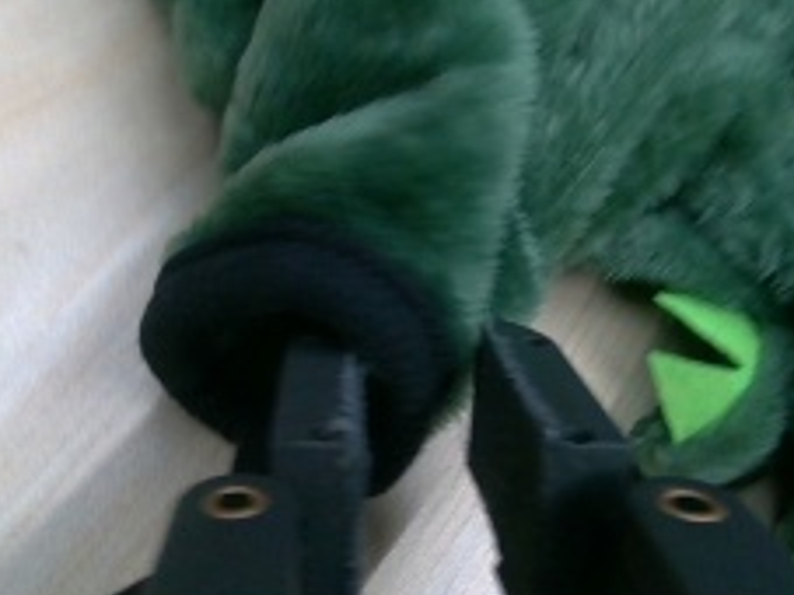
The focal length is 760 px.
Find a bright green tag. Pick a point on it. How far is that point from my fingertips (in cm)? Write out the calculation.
Where the fingertips would meet: pixel (414, 386), depth ≈ 11.4 cm
Bright green tag: pixel (701, 376), depth ≈ 12.2 cm
Forward = object depth - fingertip depth = 12.2 - 11.4 = 0.8 cm
Right of the fingertips ≈ 4.7 cm
Down from the fingertips ≈ -0.1 cm
Total distance = √(forward² + right² + down²) = √(0.8² + 4.7² + (-0.1)²) = 4.8 cm
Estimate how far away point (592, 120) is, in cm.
10.9
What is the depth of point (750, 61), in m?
0.119
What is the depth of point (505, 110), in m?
0.092
